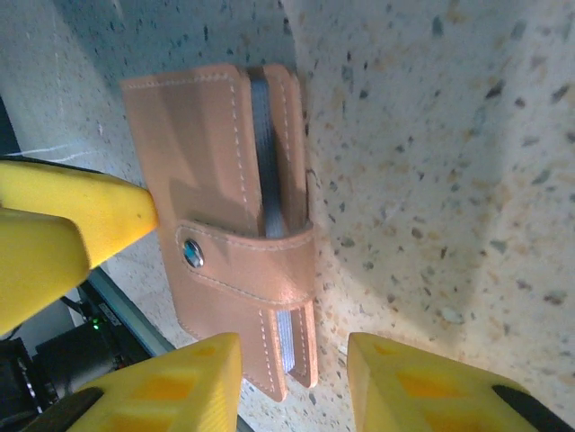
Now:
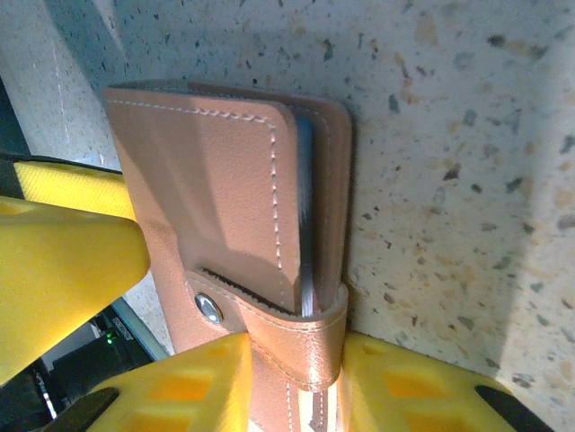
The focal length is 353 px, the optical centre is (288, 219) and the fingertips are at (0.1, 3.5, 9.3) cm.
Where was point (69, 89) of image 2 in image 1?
[68, 57]
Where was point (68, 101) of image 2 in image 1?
[66, 70]
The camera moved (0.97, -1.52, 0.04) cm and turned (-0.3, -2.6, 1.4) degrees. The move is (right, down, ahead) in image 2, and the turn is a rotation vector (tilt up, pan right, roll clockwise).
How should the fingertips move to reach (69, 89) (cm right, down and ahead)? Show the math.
In image 1: (68, 57)
Lens distortion: small
Without the rotation = (68, 57) rotated by (0.3, 2.6, -1.4) degrees = (85, 64)
Shift in y = 64 - 89 = -25 px
Pixels from centre = 64 - 219 = -155 px
Depth = (focal length × move down - pixels from centre × move ahead) / shift = (353 × (-1.52) - (-155) × 0.04) / (-25) = (-536.56 - (-6.2)) / (-25) = -530.36 / (-25) = 21.2 cm
Right of the camera ≈ -13.4 cm
Down from the camera ≈ -7.9 cm
Offset = (right, down, depth) - fingertips = (-13.4, -7.9, 21.2) - (0.1, 3.5, 9.3) = (-13.5, -11.4, 11.9) cm
Would closing now pinch that exact spot? no
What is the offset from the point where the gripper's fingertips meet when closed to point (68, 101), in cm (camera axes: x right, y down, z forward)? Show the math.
In image 1: (66, 70)
Lens distortion: small
Without the rotation = (66, 70) rotated by (0.3, 2.6, -1.4) degrees = (84, 77)
Shift in y = 77 - 101 = -24 px
Pixels from centre = 77 - 219 = -142 px
Depth = (focal length × move down - pixels from centre × move ahead) / shift = (353 × (-1.52) - (-142) × 0.04) / (-24) = (-536.56 - (-5.68)) / (-24) = -530.88 / (-24) = 22.1 cm
Right of the camera ≈ -14.0 cm
Down from the camera ≈ -7.5 cm
Offset = (right, down, depth) - fingertips = (-14.0, -7.5, 22.1) - (0.1, 3.5, 9.3) = (-14.1, -11.0, 12.8) cm
Would closing now pinch that exact spot? no
